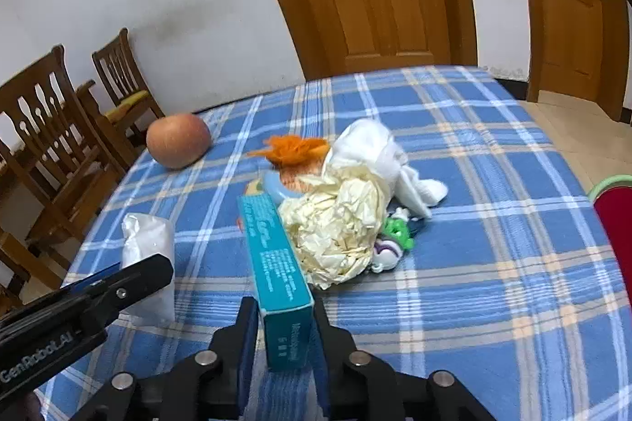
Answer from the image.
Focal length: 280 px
<question>Looking at the picture, what's the actual width of the teal-and-white cardboard medicine box? No need to be exact.</question>
<answer>0.02 metres</answer>
<question>Next, the distance between the teal-and-white cardboard medicine box at (283, 293) and the blue plaid cloth at (508, 293). No need to be exact.</question>
<answer>0.13 metres</answer>
<question>Depth-wise, the small green toy or the teal-and-white cardboard medicine box: which comes first?</question>
<answer>the teal-and-white cardboard medicine box</answer>
<question>distance camera the blue plaid cloth
No need to be exact.</question>
<answer>0.12 metres</answer>
